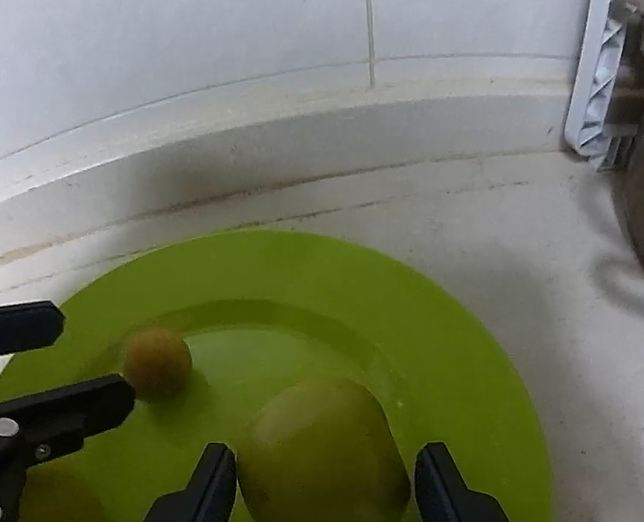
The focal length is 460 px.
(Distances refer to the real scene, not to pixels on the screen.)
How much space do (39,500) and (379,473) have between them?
0.135 meters

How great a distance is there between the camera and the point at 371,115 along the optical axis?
237 mm

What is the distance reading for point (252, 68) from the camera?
223mm

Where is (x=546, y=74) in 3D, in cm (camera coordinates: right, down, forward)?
(13.5, -11.9, 24.2)

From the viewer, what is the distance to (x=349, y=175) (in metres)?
0.260

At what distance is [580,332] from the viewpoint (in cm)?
17.3

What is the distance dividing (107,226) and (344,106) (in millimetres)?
151

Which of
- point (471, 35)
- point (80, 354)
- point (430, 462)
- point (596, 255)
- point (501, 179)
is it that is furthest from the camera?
point (501, 179)

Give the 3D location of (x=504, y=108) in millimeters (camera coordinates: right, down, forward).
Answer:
(105, -93, 244)

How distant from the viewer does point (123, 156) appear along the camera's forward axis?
8.88 inches

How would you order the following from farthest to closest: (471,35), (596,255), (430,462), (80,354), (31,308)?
(471,35) → (596,255) → (80,354) → (31,308) → (430,462)

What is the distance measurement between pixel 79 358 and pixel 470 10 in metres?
0.258

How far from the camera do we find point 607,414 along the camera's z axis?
14.5 centimetres

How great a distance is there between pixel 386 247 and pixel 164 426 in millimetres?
128

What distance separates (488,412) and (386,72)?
0.183 meters

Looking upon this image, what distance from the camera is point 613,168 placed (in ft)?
0.817

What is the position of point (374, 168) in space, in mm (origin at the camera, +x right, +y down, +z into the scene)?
(30, -54, 261)

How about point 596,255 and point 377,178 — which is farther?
point 377,178

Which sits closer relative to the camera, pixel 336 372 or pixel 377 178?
pixel 336 372

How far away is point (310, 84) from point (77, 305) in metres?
0.160

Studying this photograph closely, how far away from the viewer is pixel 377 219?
0.232 metres

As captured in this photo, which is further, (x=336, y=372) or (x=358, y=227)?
(x=358, y=227)

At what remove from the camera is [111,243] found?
9.53 inches
